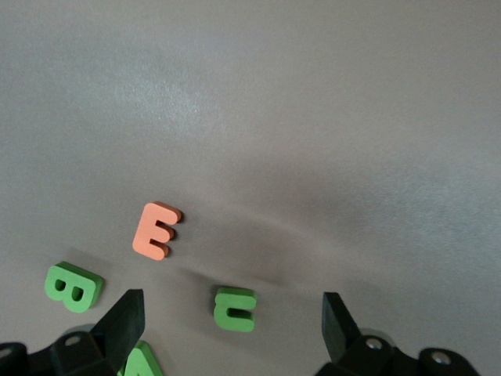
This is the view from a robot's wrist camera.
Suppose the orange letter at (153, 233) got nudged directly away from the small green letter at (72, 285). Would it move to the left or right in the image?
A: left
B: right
B
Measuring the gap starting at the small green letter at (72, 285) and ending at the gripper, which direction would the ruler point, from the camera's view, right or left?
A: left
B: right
B
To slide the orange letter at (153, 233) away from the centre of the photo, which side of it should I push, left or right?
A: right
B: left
A
